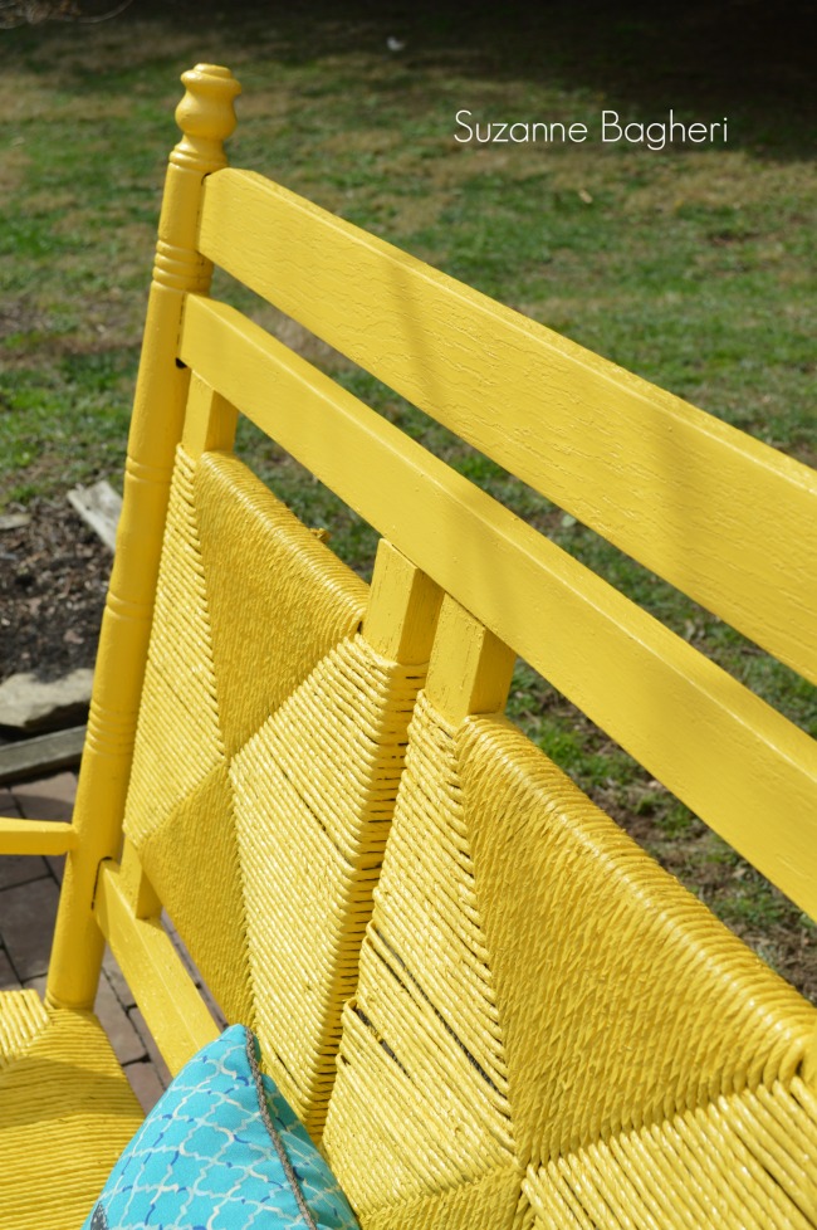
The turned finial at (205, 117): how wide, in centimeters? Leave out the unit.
4
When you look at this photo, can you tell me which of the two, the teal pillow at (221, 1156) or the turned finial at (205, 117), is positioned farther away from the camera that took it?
turned finial
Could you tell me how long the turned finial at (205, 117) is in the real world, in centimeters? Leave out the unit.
7
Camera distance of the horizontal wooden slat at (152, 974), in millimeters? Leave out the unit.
1556
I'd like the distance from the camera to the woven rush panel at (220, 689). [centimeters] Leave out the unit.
146
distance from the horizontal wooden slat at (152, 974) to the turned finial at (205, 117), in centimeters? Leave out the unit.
63
